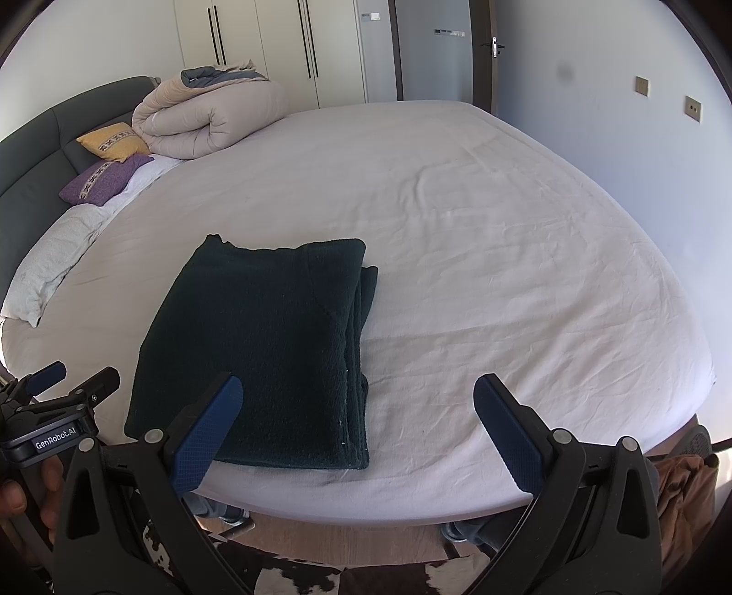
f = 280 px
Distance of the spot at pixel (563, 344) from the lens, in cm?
21.6 centimetres from the camera.
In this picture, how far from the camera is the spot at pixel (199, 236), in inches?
Its depth is about 17.8 inches.
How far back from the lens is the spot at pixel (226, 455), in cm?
Its depth is about 17.7 centimetres.
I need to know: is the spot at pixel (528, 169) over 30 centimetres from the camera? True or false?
true
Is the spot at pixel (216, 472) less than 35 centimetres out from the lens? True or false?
true
